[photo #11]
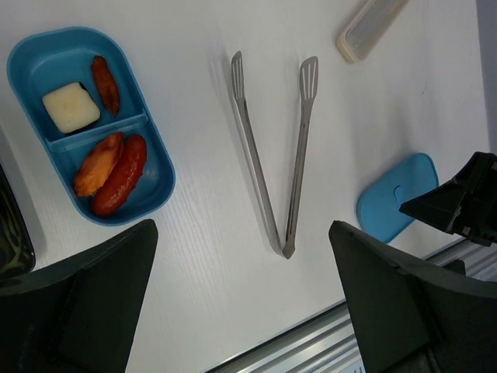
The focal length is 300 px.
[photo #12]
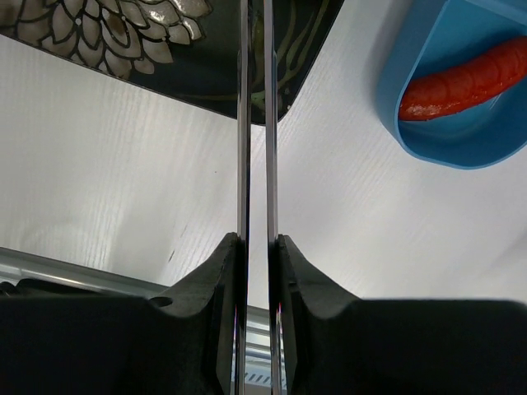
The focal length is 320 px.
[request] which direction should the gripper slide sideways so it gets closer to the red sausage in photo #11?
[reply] Left
